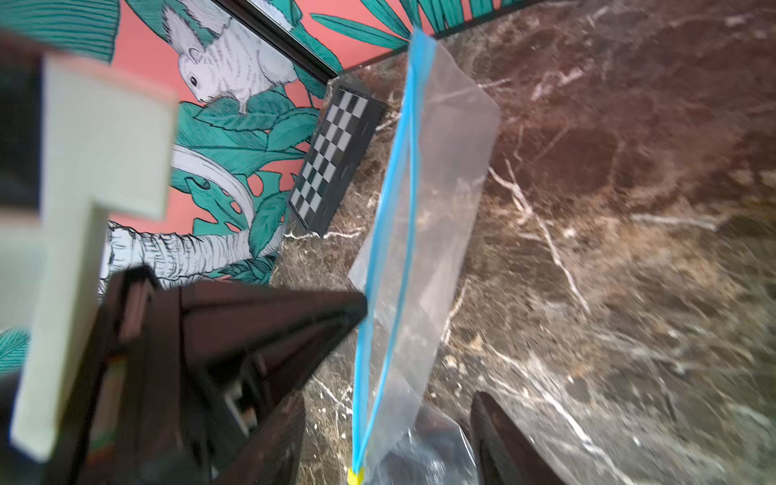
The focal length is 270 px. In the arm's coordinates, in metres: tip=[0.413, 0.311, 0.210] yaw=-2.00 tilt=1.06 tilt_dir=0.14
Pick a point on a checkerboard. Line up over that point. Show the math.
Checkerboard: at (343, 133)
Going straight down, the gripper lands at: (546, 381)
Error right in the picture ≈ -0.231 m
Error up in the picture ≈ 0.347 m
Picture right, in the arm's axes = (cos(yaw), sin(yaw)) = (cos(-2.00), sin(-2.00)) = (-0.416, -0.909)
Picture up, in the arm's axes = (-sin(yaw), cos(yaw)) = (0.909, -0.416)
Move = error right × picture right + error up × picture up = -0.231 × (-0.416, -0.909) + 0.347 × (0.909, -0.416) = (0.412, 0.066) m
Target = tip + move = (0.413, 0.311) + (0.412, 0.066) = (0.825, 0.377) m
Length of the move = √(0.412² + 0.066²) = 0.417 m
Lined up before the move (within 0.02 m)? 0.417 ≥ 0.02, so no
